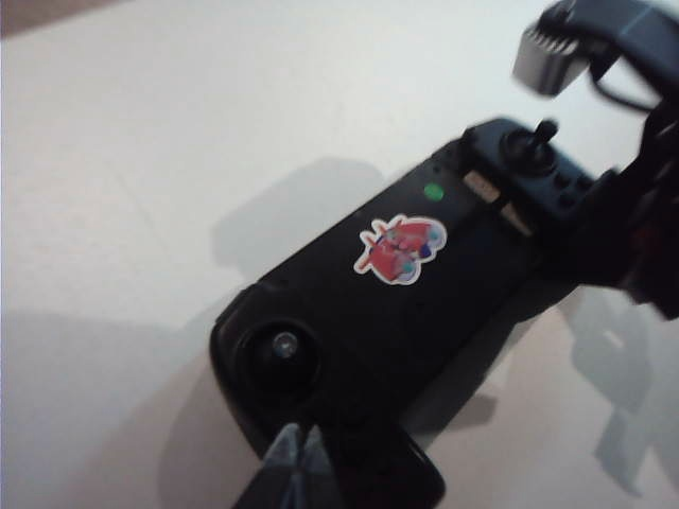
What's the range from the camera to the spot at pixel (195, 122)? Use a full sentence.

The z-distance from the camera to the spot at pixel (195, 122) is 257 millimetres.

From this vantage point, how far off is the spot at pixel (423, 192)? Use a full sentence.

The depth of the spot at pixel (423, 192) is 245 millimetres.

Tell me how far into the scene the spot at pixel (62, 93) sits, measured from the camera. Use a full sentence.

From the lens, the spot at pixel (62, 93) is about 241 millimetres away.

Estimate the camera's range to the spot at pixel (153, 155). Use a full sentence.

Measured from the camera, the spot at pixel (153, 155) is 241 millimetres away.

